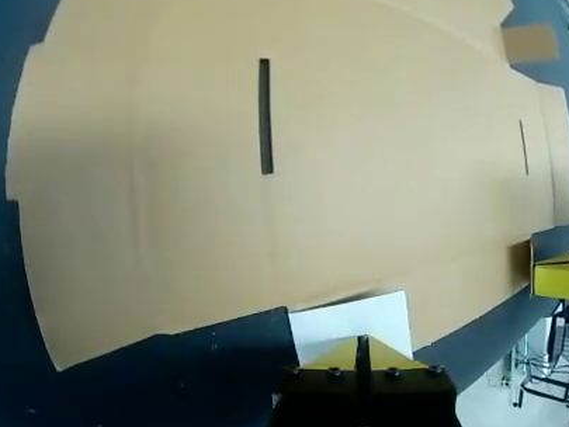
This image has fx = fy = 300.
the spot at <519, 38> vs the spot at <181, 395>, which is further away the spot at <519, 38>
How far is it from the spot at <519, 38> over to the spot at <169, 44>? 24.6 cm
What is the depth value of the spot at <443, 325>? 12.6 cm
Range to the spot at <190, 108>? 9.6 cm
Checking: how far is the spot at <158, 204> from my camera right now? 9.1 cm
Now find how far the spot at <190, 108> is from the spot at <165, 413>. 10.6 cm
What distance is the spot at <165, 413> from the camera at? 8.3 cm
